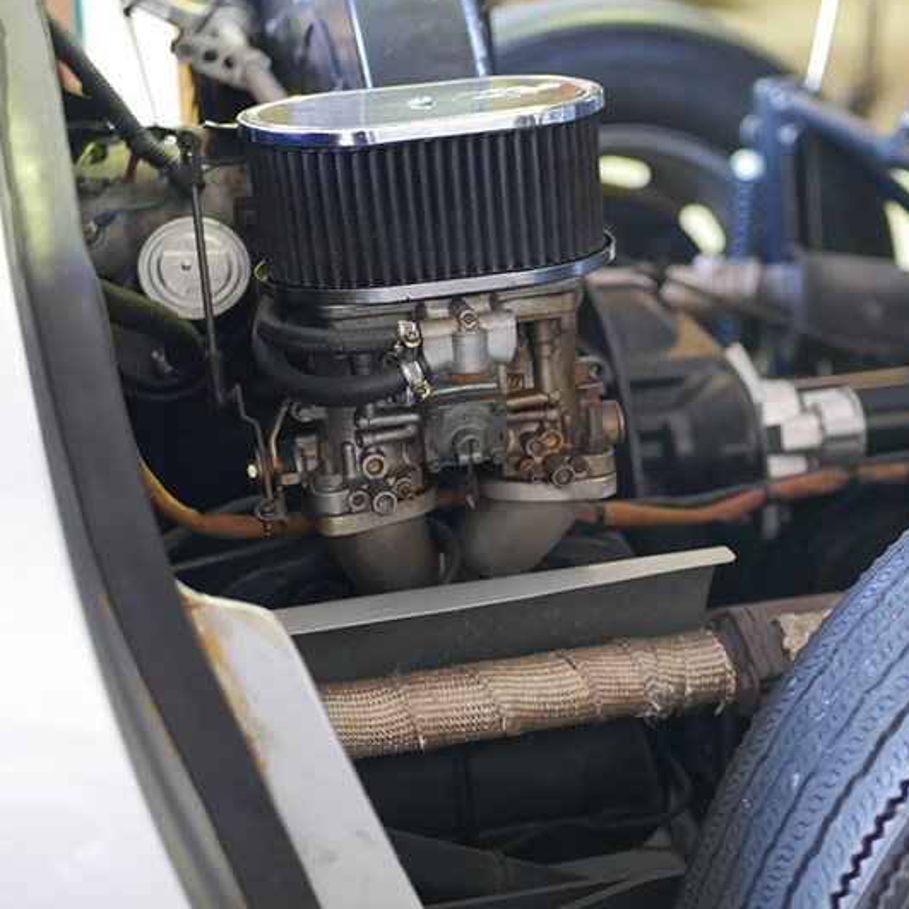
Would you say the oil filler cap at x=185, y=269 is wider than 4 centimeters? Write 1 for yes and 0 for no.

1

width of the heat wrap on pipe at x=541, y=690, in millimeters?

37 millimeters or so.

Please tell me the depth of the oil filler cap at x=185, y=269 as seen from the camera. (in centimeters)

It's roughly 129.3 centimeters from the lens.

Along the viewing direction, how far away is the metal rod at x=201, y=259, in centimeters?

The depth is 125.0 centimeters.

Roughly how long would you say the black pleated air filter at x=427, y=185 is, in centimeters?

Approximately 16.9 centimeters.

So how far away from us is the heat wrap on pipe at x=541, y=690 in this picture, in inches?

About 48.4 inches from the camera.

